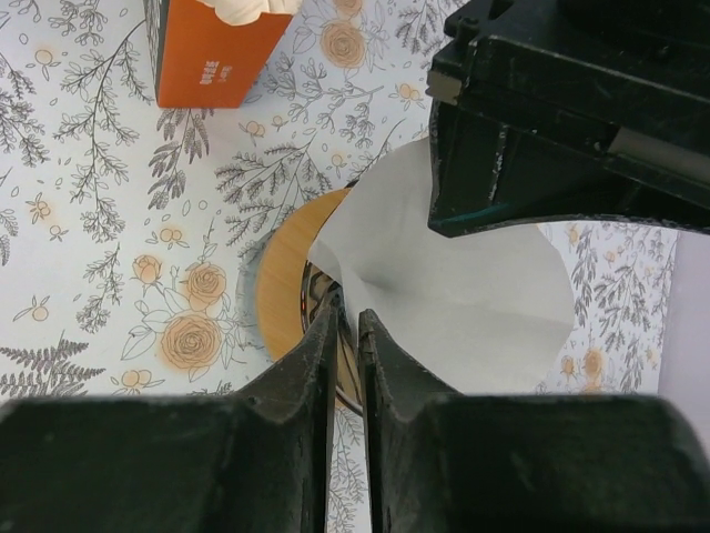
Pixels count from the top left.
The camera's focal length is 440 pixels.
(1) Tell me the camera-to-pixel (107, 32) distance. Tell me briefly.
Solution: I'd say 28 centimetres.
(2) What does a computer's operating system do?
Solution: It manages the computer's hardware and lets other programs run on it.
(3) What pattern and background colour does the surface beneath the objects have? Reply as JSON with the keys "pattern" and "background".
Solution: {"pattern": "flowers and leafy sprigs", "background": "white"}
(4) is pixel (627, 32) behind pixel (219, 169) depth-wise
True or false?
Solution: False.
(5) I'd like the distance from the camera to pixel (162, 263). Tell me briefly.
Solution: Around 29 centimetres.
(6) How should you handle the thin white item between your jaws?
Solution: Grip it lightly and move it slowly so that it doesn't crumple or tear.
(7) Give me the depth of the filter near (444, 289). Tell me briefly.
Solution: About 18 centimetres.
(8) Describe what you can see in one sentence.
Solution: Black gripper jaws are at a thin white paper piece, probably a coffee filter, above a round object with a tan rim, with an orange box nearby on a floral-patterned surface.
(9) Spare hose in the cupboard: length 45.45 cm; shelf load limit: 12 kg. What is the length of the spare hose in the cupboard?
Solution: 45.45 cm
